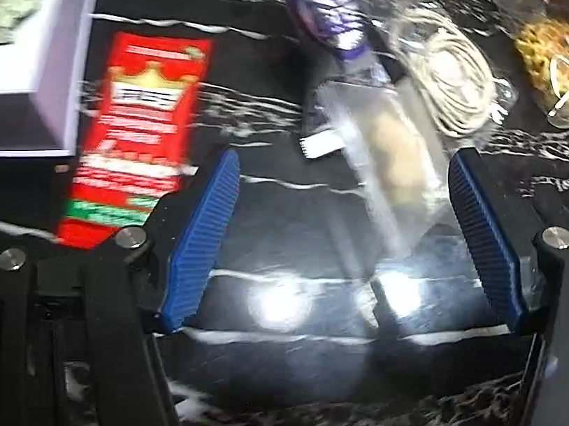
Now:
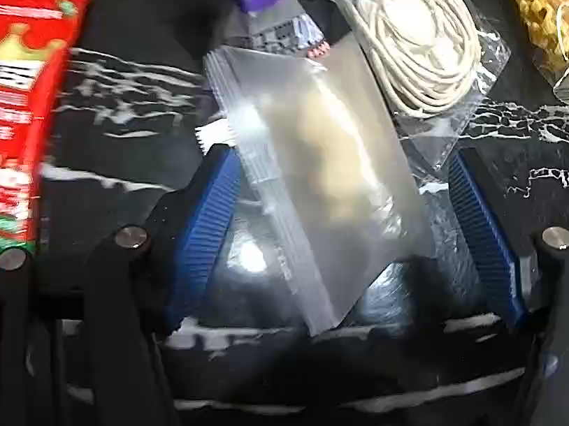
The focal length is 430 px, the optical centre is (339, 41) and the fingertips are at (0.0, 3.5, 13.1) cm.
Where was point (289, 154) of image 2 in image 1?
[374, 150]
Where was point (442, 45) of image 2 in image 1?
[468, 87]
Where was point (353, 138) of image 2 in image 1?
[414, 141]
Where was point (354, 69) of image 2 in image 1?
[414, 99]
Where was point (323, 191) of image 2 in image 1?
[395, 174]
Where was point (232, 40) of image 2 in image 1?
[333, 78]
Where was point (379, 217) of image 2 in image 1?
[431, 192]
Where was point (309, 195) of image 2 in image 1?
[387, 177]
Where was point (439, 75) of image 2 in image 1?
[466, 106]
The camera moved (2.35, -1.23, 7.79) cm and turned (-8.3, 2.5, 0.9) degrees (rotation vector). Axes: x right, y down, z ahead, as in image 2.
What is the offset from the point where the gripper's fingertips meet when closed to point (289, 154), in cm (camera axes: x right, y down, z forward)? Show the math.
Same point in image 1: (374, 150)
Lens distortion: small
With the camera's turn undone = (374, 150) rotated by (8.3, -2.5, -0.9) degrees = (356, 85)
Disparity in y = 85 − 154 = -69 px
Pixels from centre = 85 − 41 = 44 px
Depth = (focal length × move down − pixels from centre × move ahead) ÷ disparity = (430 × (-1.23) − 44 × 7.79) ÷ (-69) = (-528.9 − 342.76) ÷ (-69) = -871.66 ÷ (-69) = 12.6 cm
Right of the camera = (x − centre x) × depth ÷ focal length = (289 − 339) × 12.6 ÷ 430 = -1.5 cm
Down from the camera = (y − centre y) × depth ÷ focal length = (154 − 41) × 12.6 ÷ 430 = 3.3 cm
From the fingertips = (right, down, depth) − fingertips = (-1.5, 3.3, 12.6) − (0.0, 3.5, 13.1) = (-1.5, -0.2, -0.5) cm
Between the fingers? yes
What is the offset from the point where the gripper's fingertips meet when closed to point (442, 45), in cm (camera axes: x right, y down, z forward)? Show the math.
Same point in image 1: (468, 87)
Lens distortion: too large to triangulate
Depth by eye ≈ 18.7 cm
Right of the camera = (x − centre x) × depth ÷ focal length = (442 − 339) × 18.7 ÷ 430 = 4.5 cm
Down from the camera = (y − centre y) × depth ÷ focal length = (45 − 41) × 18.7 ÷ 430 = 0.2 cm
From the fingertips = (right, down, depth) − fingertips = (4.5, 0.2, 18.7) − (0.0, 3.5, 13.1) = (4.5, -3.3, 5.6) cm
Between the fingers? no
